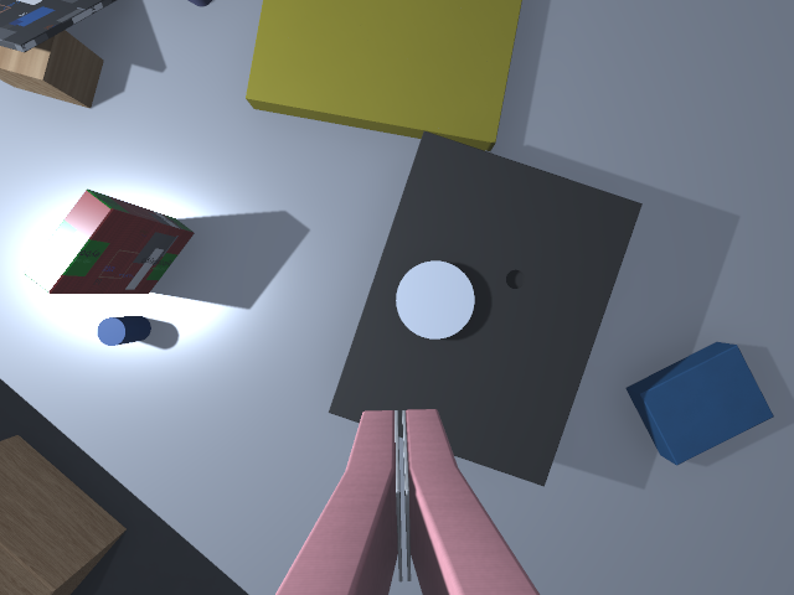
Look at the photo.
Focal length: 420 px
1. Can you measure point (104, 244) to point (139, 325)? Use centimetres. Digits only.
8.8
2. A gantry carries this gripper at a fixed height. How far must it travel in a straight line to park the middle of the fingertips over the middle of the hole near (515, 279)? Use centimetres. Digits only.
8.7
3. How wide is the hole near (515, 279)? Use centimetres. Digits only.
1.2
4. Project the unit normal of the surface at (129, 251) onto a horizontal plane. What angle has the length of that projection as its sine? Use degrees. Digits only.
90
